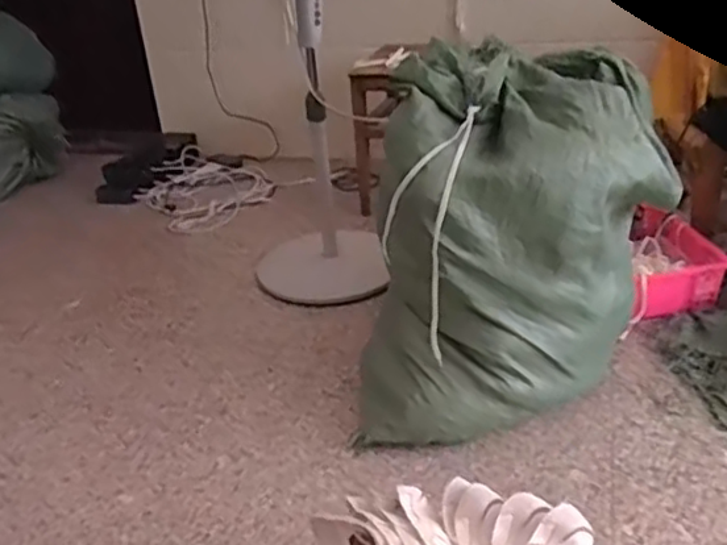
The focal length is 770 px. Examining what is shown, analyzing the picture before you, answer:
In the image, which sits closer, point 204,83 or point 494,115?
point 494,115

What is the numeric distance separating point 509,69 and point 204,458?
2.765 ft

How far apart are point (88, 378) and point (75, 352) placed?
0.097 metres

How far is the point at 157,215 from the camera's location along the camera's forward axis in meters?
2.145

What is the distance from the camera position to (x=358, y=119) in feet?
6.779

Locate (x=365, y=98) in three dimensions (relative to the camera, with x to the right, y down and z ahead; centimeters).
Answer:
(0.5, -46.4, 203.6)

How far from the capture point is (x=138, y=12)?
2.460 meters

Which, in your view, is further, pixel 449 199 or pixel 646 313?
pixel 646 313

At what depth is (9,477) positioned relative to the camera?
51.42 inches

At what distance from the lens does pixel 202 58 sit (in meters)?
2.421

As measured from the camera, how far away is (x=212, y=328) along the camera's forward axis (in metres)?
1.681

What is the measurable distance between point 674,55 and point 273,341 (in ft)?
4.660

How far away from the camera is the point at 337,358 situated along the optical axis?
1606 millimetres

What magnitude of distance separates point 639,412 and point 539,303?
0.335m

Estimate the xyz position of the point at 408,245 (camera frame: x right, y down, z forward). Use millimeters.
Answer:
(73, -44, 1238)

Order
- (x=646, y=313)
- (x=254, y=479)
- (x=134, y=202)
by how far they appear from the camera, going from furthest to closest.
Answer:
(x=134, y=202)
(x=646, y=313)
(x=254, y=479)

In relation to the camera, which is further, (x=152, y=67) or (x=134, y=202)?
(x=152, y=67)

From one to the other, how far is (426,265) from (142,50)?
5.868 feet

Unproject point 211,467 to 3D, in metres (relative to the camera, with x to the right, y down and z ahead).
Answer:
(-0.259, 0.333, 1.305)

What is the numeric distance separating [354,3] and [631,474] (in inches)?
60.10

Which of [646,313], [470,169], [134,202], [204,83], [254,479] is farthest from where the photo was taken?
[204,83]

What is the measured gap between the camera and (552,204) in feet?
3.800

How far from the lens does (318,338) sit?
164.4 centimetres
